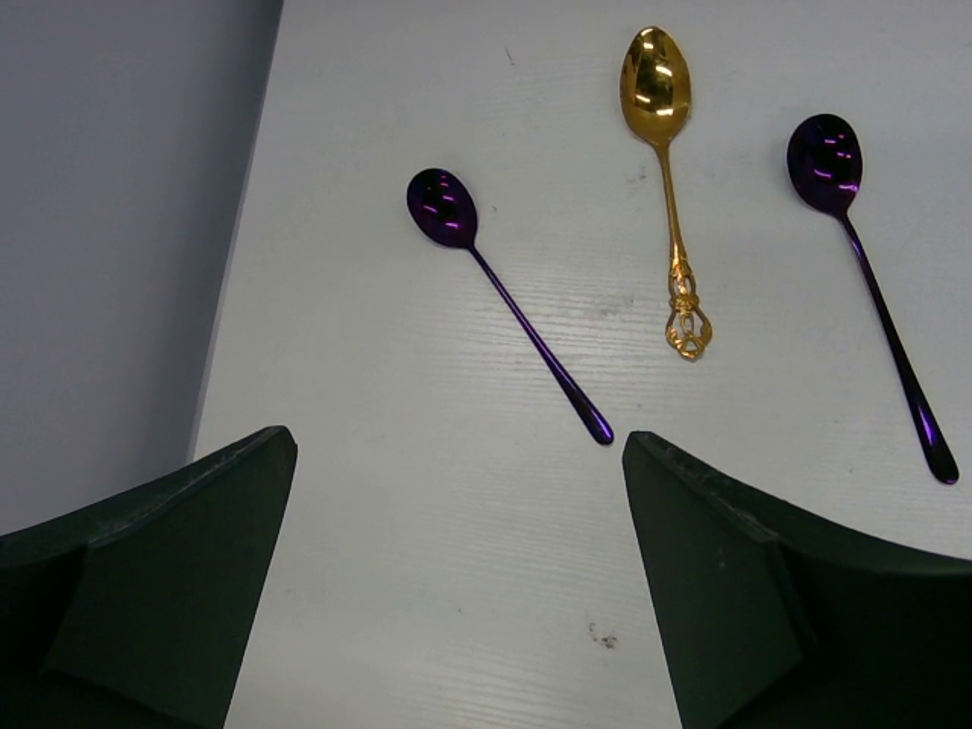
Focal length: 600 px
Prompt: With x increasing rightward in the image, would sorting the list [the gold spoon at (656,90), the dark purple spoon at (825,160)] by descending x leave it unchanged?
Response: No.

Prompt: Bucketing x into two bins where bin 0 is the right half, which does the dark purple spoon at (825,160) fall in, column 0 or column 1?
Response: Column 0.

